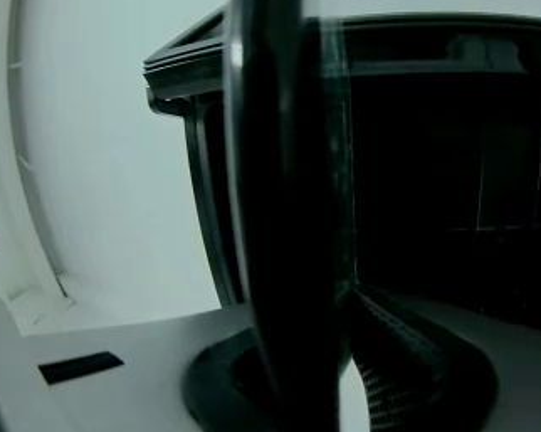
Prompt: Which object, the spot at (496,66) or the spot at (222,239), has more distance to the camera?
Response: the spot at (222,239)

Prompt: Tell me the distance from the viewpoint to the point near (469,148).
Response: 395 millimetres

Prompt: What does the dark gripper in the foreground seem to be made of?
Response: Black plastic or rubber

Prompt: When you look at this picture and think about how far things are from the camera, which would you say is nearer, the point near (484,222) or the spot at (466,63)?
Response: the spot at (466,63)

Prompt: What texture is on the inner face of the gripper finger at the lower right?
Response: Rows of small ridges or bumps

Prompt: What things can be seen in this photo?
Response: A large dark cabinet-like object with an open front, a pale wall, a flat dark strip on a light surface, and dark gripper parts up close.

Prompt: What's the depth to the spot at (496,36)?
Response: 97 millimetres

